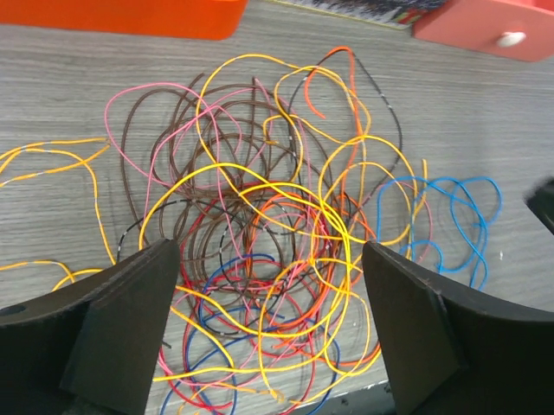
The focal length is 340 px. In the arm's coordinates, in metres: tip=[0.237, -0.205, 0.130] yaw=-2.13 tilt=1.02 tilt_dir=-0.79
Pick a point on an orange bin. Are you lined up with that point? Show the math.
Orange bin: pixel (201, 19)
Where the gripper would land if lowered straight down: (221, 247)
Offset right in the picture: about -0.020 m
Offset up in the picture: about 0.157 m
Picture right, in the arm's axes = (cos(yaw), sin(yaw)) = (cos(-2.13), sin(-2.13)) = (-0.531, -0.848)
Picture up, in the arm's axes = (-sin(yaw), cos(yaw)) = (0.848, -0.531)
Move = offset right * picture right + offset up * picture up = -0.020 * (-0.531, -0.848) + 0.157 * (0.848, -0.531) = (0.144, -0.066) m
Target = tip + move = (0.237, -0.205) + (0.144, -0.066) = (0.381, -0.271) m
Distance to move = sqrt(0.144^2 + (-0.066)^2) = 0.158 m
Lined up (within 0.02 m)? 0.158 >= 0.02, so no
